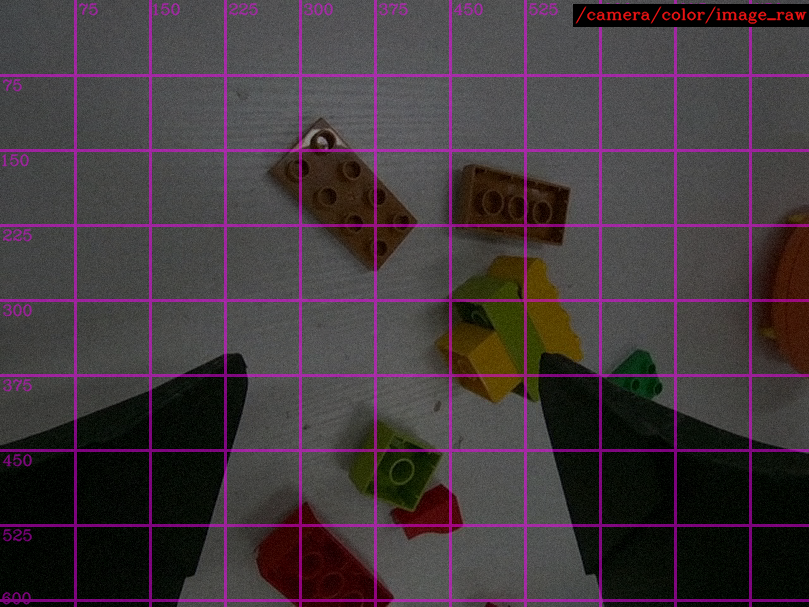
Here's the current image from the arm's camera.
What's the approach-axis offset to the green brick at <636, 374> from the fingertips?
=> About 0.085 meters, forward only.
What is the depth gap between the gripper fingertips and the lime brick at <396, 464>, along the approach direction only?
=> Looks like 0.008 meters.
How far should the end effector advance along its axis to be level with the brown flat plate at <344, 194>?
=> Something like 0.093 meters.
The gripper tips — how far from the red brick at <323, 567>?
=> It measures 0.127 meters.
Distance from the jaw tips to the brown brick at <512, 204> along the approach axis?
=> Estimated 0.124 meters.
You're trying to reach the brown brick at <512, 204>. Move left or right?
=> Right, no doubt.
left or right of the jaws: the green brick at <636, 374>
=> Hmm, right.
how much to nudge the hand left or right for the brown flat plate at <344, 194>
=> Just about 0.021 meters left.
